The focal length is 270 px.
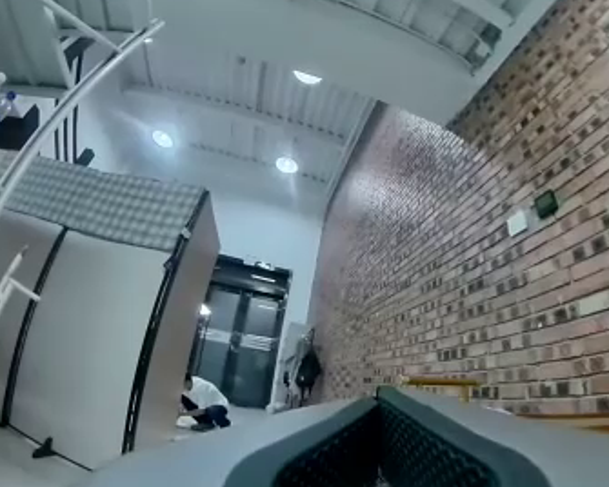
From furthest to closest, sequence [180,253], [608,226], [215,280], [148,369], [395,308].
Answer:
[215,280], [395,308], [180,253], [148,369], [608,226]

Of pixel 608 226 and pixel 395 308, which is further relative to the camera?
pixel 395 308

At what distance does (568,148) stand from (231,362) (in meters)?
6.142

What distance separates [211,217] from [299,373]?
234.6cm

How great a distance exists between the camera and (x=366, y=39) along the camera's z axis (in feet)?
4.684

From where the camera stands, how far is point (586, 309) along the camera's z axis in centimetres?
52.3

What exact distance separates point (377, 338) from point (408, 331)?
49.7 cm

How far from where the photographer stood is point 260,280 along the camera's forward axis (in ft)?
20.581

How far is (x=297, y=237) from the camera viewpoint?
22.182 ft

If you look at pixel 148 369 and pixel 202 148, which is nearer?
pixel 148 369

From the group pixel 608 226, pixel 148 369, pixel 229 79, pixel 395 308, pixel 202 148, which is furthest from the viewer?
pixel 202 148

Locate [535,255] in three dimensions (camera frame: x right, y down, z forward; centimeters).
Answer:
(83.6, 3.7, 77.6)

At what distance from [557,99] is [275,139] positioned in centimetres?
619.1

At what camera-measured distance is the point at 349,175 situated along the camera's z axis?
5145 mm

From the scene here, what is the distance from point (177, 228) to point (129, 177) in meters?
0.607

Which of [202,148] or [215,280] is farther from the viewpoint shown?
[202,148]

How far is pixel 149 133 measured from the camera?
674.7 cm

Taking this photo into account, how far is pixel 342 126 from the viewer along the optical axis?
580.1 cm

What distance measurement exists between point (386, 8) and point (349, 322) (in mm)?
2820

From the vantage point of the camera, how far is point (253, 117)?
5857 mm

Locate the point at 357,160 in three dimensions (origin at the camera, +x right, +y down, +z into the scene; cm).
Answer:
(92.2, -152.6, 485.3)

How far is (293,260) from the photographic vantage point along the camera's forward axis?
650.2cm

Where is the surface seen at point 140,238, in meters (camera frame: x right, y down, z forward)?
(-1.007, -0.034, 1.647)
